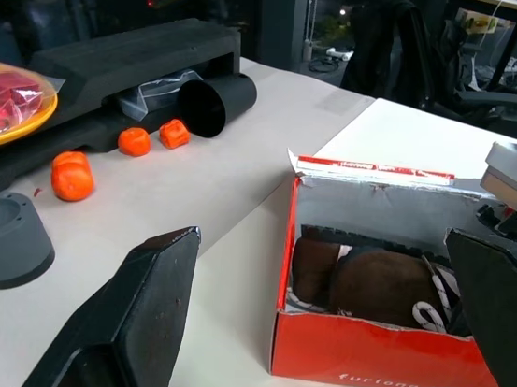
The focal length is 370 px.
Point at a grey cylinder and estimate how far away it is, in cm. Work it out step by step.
Pixel: (24, 251)
Endpoints: (24, 196), (24, 283)
Apparent size = 283 - 196 = 87 px
Real size: about 7.6 cm
Depth = focal length * real size / apparent size = 370 * 7.6 / 87 = 32.3 cm
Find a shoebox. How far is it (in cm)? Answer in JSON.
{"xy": [407, 207], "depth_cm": 34.1}
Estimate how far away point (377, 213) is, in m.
0.35
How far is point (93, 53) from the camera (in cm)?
46.7
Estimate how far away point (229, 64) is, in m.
0.60
